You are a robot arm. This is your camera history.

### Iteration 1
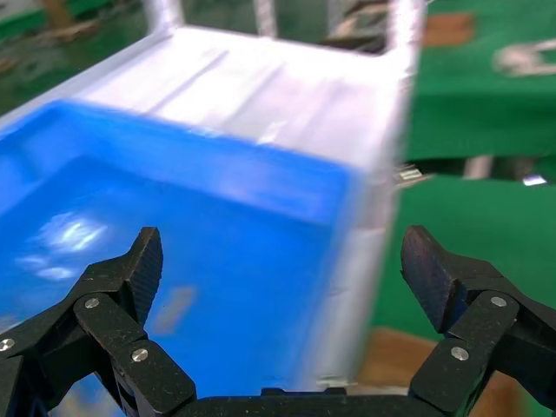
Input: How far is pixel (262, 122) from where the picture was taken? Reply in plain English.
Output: Roughly 50.4 cm.
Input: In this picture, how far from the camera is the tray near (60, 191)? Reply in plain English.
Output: Looks like 41.6 cm.
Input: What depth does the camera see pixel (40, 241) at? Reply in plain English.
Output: The depth is 36.9 cm.

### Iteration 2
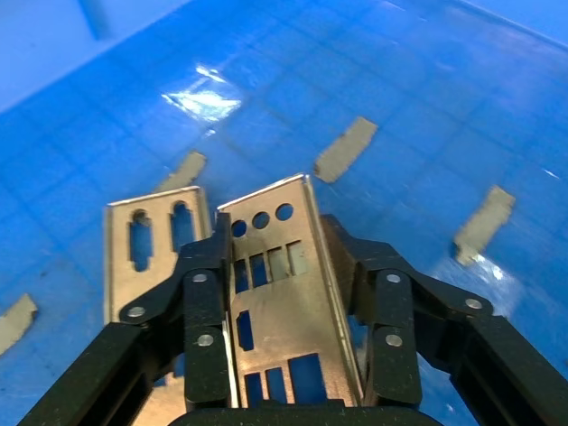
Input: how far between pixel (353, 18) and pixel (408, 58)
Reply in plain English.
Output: Around 6.1 cm, point to point.
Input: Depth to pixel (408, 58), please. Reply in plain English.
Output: Estimated at 31.2 cm.
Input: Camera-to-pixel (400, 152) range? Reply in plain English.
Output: I'd estimate 26.8 cm.
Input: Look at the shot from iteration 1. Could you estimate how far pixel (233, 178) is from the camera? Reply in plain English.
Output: Roughly 39.4 cm.
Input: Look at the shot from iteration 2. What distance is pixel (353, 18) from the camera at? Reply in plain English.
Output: The depth is 33.3 cm.
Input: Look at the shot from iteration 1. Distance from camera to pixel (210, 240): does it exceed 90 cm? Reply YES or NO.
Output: NO
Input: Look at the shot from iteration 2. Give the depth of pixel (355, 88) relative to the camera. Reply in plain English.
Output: Pixel (355, 88) sits about 29.4 cm away.
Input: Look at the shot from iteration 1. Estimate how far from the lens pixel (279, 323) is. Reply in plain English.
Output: 30.9 cm or so.
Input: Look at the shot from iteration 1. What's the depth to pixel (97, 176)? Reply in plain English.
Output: About 43.4 cm.
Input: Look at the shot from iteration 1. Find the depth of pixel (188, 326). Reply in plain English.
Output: Depth: 30.7 cm.
